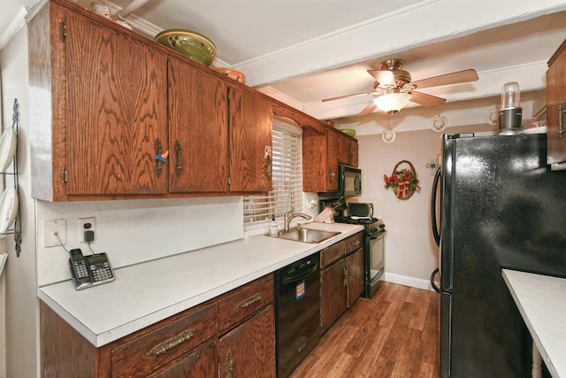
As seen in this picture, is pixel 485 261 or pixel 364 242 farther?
pixel 364 242

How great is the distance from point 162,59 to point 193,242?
1.20 meters

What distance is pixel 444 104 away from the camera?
10.7 ft

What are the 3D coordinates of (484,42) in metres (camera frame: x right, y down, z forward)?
(1.54, -1.12, 1.99)

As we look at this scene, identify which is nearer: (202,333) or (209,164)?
(202,333)

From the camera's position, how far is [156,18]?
66.1 inches

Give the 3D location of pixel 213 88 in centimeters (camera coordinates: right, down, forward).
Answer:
(-44, -64, 166)

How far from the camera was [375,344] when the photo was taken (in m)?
2.29

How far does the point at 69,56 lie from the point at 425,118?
3.68 meters

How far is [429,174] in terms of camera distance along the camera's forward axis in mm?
3443

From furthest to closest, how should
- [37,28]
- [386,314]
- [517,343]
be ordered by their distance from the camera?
[386,314], [517,343], [37,28]

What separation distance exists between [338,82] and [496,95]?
1535mm

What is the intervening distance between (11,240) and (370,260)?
10.6 ft

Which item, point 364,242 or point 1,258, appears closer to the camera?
point 1,258

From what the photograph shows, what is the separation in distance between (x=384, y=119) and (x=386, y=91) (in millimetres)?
1436

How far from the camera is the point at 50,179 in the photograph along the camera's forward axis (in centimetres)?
106

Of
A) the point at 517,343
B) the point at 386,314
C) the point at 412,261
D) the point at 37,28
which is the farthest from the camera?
the point at 412,261

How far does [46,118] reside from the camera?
1075mm

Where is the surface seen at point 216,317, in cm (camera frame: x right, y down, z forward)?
(-33, 63, 127)

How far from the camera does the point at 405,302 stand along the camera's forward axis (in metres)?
3.11

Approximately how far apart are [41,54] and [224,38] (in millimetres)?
1151

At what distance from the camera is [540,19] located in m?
1.70

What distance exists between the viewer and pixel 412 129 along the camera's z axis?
11.6 feet
